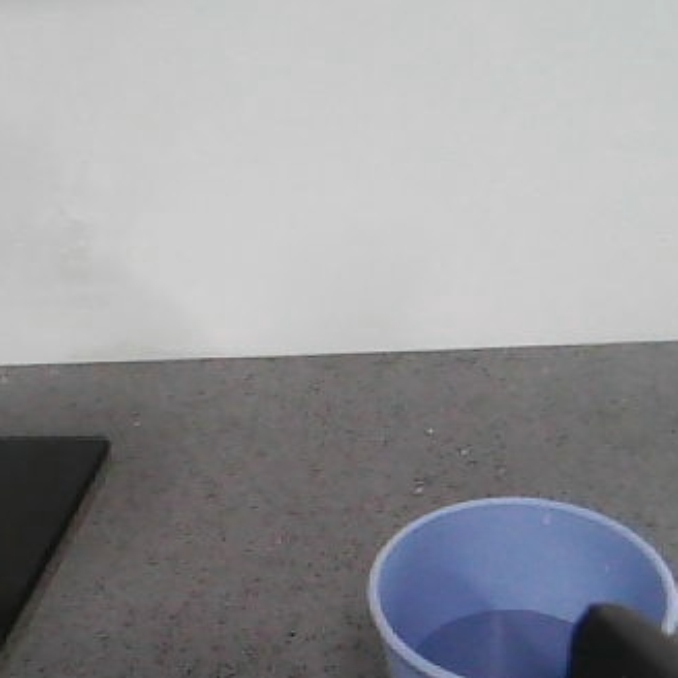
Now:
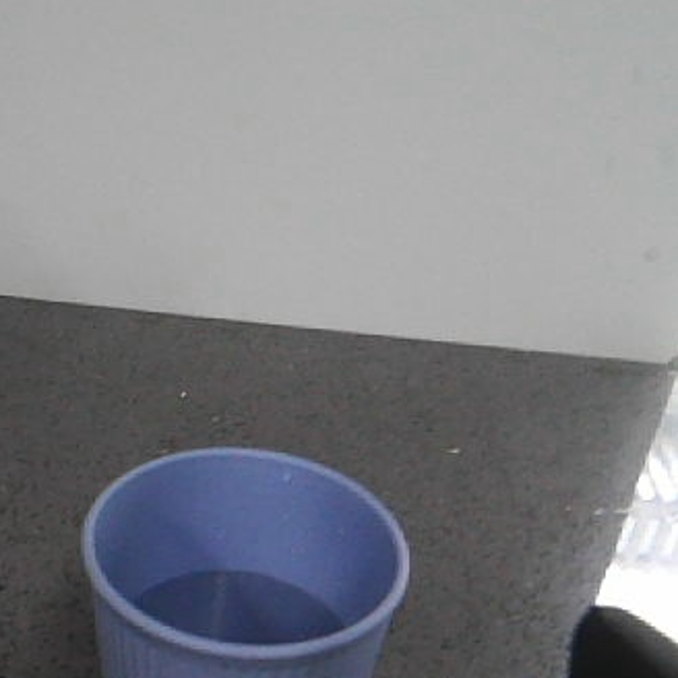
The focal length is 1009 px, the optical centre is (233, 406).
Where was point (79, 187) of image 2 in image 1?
[306, 249]
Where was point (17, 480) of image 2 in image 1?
[289, 532]
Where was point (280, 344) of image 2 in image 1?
[518, 367]
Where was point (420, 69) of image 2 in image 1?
[628, 81]
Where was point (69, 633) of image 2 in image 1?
[358, 672]
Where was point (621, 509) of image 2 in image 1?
out of view
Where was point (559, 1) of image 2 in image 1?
out of view
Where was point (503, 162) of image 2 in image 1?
out of view
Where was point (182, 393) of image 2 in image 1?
[429, 430]
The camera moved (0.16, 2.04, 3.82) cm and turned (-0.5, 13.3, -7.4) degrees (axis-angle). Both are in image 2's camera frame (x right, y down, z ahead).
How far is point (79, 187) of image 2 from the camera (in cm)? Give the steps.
In image 1: (306, 249)
Lens distortion: small
With the camera's turn undone = (306, 249) rotated by (0.5, -13.3, 7.4) degrees = (91, 234)
Disparity in y = 234 - 187 = 47 px
Pixels from centre = 234 - 406 = -172 px
Depth = (focal length × move down - pixels from centre × move ahead) / disparity = (1009 × 2.04 - (-172) × 3.82) / 47 = (2058.36 - (-657.04)) / 47 = 2715.4 / 47 = 57.8 cm
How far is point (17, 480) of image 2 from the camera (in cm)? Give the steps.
In image 1: (289, 532)
Lens distortion: small
With the camera's turn undone = (289, 532) rotated by (0.5, -13.3, 7.4) degrees = (37, 516)
Disparity in y = 516 - 480 = 36 px
Pixels from centre = 516 - 406 = 110 px
Depth = (focal length × move down - pixels from centre × move ahead) / disparity = (1009 × 2.04 - 110 × 3.82) / 36 = (2058.36 - 420.2) / 36 = 1638.16 / 36 = 45.5 cm
